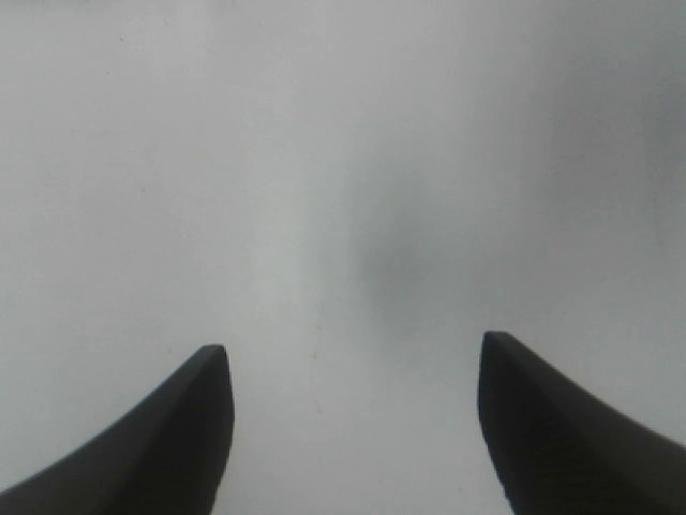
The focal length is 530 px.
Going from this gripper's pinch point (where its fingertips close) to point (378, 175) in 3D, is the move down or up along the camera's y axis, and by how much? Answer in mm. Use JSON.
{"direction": "up", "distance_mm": 56}

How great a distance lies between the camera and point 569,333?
7.86 inches

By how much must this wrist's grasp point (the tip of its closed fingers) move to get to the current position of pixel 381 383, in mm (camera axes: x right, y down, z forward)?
(14, 25, 89)

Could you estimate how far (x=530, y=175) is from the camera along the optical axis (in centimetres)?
19.8

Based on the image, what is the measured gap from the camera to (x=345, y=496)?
8.42 inches

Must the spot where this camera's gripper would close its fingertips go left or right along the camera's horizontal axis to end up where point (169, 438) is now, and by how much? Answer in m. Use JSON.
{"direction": "left", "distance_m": 0.027}

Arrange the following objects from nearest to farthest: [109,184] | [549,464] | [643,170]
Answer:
[549,464] < [643,170] < [109,184]

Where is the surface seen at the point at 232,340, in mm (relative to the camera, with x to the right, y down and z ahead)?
(-45, 41, 215)

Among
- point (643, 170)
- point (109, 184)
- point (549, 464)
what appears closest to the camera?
point (549, 464)

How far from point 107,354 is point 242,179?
0.300 feet

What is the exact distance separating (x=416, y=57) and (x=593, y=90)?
0.212 feet

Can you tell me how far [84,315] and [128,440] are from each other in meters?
0.160

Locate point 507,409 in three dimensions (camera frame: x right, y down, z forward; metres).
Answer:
(0.030, 0.031, 0.098)

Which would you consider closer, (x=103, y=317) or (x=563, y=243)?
(x=563, y=243)

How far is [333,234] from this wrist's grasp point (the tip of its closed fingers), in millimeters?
93

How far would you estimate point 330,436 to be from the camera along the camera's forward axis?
0.213 m

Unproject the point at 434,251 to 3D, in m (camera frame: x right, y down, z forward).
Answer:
(0.035, 0.005, 0.203)

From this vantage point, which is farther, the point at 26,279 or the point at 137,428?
the point at 26,279

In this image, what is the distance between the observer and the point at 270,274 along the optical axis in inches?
8.32

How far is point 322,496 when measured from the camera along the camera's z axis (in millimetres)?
215

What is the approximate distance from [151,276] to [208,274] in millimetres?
24

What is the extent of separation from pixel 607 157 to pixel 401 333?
0.324 feet

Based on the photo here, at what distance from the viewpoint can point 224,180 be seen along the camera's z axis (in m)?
0.211

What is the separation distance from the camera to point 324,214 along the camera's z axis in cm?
20.7

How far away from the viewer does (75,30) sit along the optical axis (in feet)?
0.705

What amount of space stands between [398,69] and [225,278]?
10.5 centimetres

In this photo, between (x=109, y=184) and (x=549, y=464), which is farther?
(x=109, y=184)
